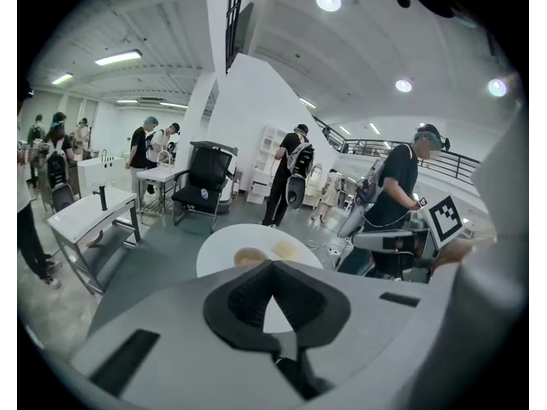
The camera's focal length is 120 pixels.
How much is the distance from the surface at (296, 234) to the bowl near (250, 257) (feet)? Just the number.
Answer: 6.2
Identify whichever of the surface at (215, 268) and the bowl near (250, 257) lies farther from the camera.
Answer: bowl near (250, 257)
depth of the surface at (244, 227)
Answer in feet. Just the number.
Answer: 1.9
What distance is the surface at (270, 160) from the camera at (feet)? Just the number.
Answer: 9.9
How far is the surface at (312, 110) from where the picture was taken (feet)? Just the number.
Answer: 20.5
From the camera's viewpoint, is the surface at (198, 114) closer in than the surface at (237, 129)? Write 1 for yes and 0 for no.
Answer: 1
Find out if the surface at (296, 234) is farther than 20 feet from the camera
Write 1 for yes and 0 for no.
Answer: 0
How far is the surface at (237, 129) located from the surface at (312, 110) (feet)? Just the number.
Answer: 21.1
